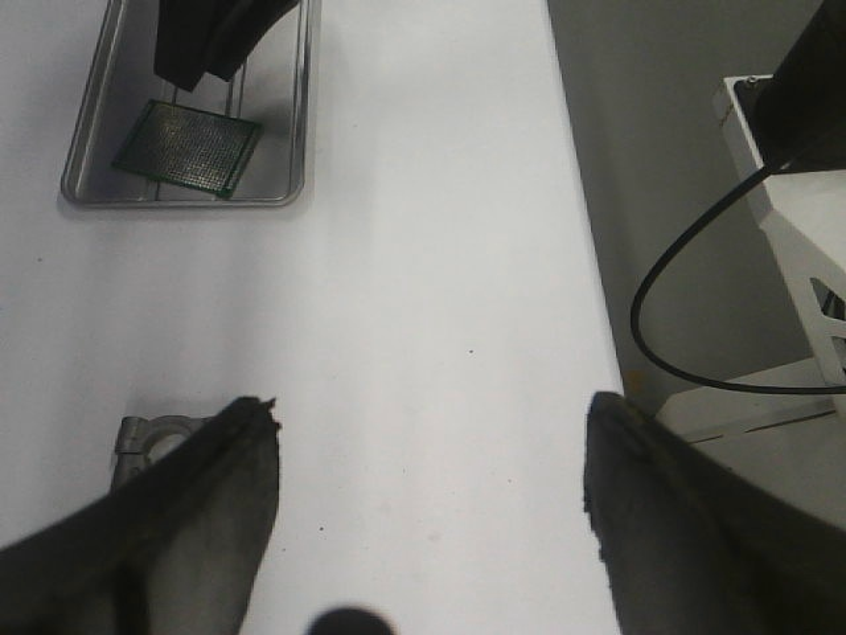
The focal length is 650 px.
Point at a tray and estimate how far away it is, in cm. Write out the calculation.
Pixel: (269, 91)
Opposite edges: (82, 103), (307, 103)
Apparent size = 307 - 82 = 225 px
Physical size: about 14.3 cm
Distance from the camera = focal length * physical size / apparent size = 650 * 14.3 / 225 = 41.3 cm
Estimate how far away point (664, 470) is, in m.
0.088
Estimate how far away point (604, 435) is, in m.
0.106
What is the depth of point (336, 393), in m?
0.350
